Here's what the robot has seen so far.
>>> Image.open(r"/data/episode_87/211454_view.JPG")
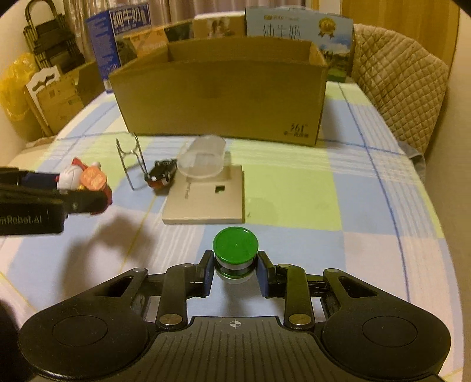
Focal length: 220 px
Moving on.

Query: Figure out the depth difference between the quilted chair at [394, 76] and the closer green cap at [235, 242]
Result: approx. 34.5 cm
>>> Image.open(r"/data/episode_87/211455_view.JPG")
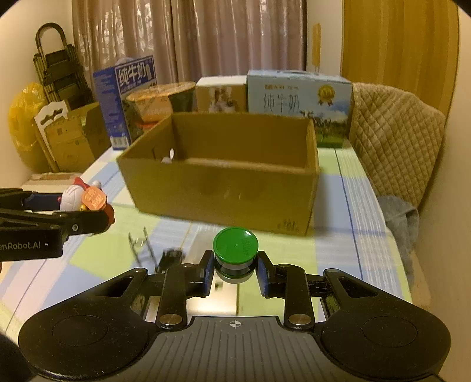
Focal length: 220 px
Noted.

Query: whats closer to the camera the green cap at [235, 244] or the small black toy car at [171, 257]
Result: the green cap
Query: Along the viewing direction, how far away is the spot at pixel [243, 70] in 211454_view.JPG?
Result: approx. 23.9 cm
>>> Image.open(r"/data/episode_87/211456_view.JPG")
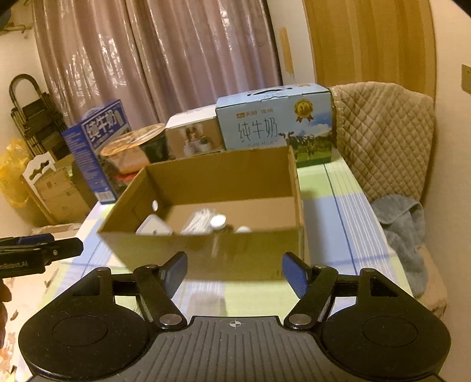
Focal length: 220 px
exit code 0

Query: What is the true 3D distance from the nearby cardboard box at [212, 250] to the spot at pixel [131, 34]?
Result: approx. 154.1 cm
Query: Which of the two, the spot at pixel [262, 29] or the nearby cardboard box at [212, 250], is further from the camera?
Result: the spot at pixel [262, 29]
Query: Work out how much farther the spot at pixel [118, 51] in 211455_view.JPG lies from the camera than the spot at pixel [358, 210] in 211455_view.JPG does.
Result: approx. 83.5 cm
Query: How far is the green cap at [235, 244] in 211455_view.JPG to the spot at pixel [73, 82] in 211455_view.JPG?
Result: approx. 217.0 cm
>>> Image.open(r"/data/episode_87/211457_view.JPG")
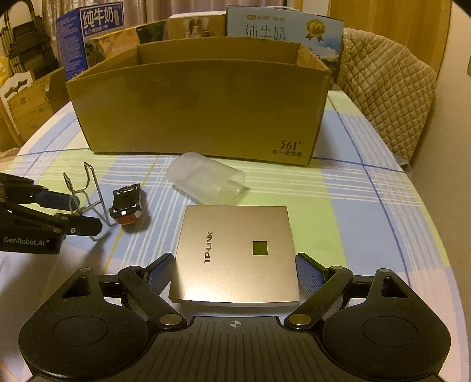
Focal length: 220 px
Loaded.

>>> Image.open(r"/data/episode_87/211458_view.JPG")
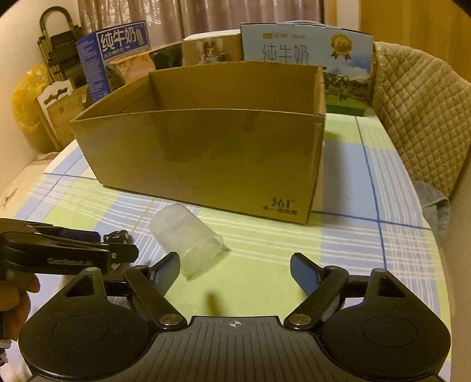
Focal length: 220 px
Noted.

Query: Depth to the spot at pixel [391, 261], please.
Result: approx. 18.6 cm
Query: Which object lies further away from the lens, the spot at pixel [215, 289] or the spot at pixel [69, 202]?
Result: the spot at pixel [69, 202]
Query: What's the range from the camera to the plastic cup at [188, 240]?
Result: approx. 20.7 cm
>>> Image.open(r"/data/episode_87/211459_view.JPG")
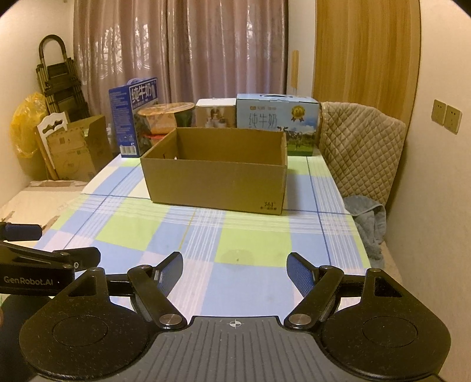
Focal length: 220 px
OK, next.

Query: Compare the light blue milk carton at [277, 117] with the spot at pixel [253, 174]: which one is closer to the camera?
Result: the spot at pixel [253, 174]
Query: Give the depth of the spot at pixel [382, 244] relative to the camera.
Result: approx. 80.6 cm
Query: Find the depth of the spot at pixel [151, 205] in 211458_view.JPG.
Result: approx. 28.4 cm
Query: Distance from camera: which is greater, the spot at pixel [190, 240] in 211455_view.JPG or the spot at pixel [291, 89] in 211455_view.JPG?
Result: the spot at pixel [291, 89] in 211455_view.JPG
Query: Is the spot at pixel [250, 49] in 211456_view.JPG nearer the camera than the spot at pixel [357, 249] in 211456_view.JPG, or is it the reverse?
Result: the spot at pixel [357, 249] in 211456_view.JPG
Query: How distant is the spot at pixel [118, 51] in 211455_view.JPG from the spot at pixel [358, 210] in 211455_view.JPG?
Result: approx. 186.4 cm
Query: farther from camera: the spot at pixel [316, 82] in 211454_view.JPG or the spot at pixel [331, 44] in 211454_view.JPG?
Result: the spot at pixel [331, 44] in 211454_view.JPG
